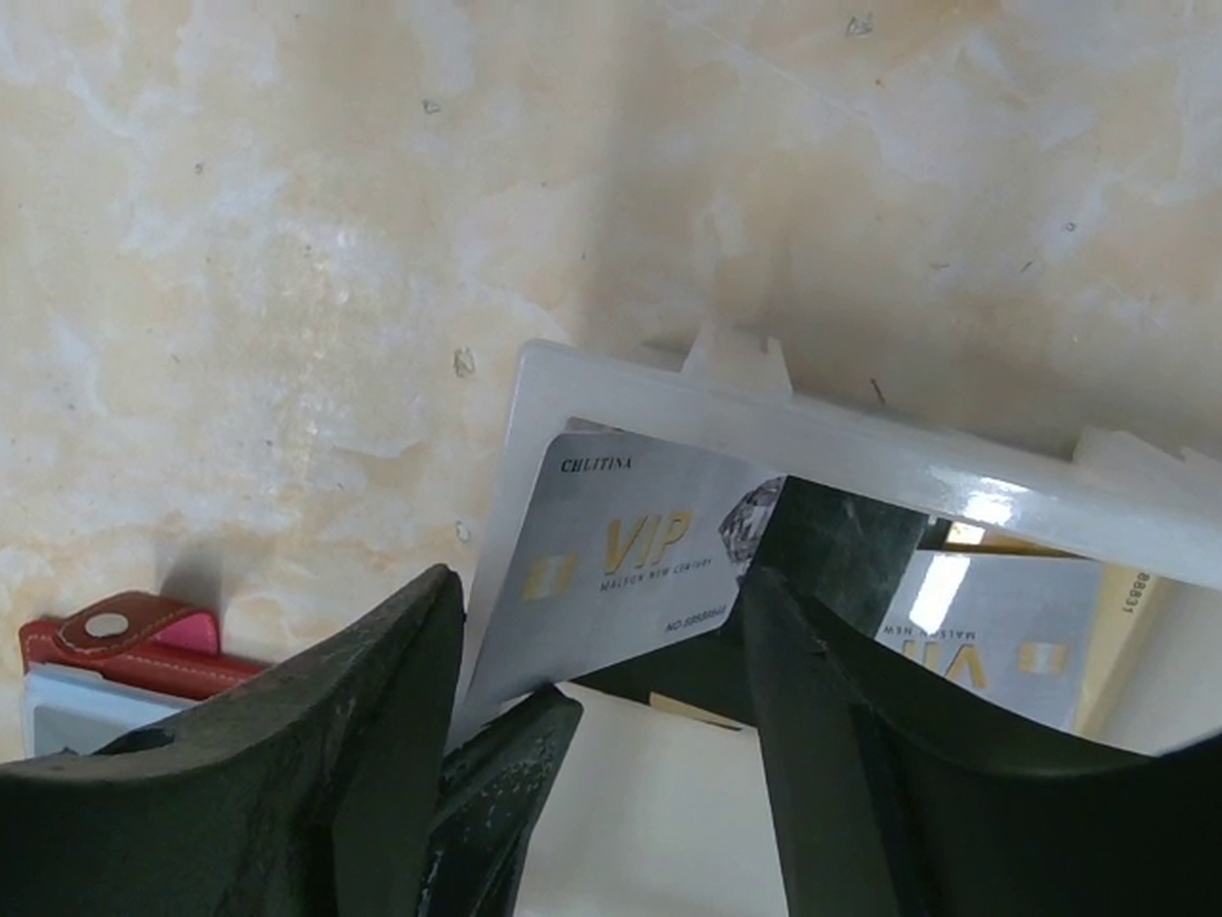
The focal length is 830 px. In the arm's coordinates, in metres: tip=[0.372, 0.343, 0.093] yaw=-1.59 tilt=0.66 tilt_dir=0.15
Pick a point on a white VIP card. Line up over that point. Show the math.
White VIP card: at (648, 511)
Where the gripper would land: (610, 568)
Gap right in the picture ≈ 0.006 m
Gap up in the picture ≈ 0.010 m
Picture right, in the arm's axes = (cos(yaw), sin(yaw)) = (cos(-1.59), sin(-1.59)) = (-0.019, -1.000)
Picture up, in the arm's axes = (-sin(yaw), cos(yaw)) = (1.000, -0.019)
Move = gap right × picture right + gap up × picture up = 0.006 × (-0.019, -1.000) + 0.010 × (1.000, -0.019) = (0.010, -0.006) m
Goal = tip + move = (0.372, 0.343) + (0.010, -0.006) = (0.382, 0.337) m
Length of the move = √(0.010² + (-0.006)²) = 0.012 m
Already lined up (within 0.02 m)? 0.012 < 0.02, so yes
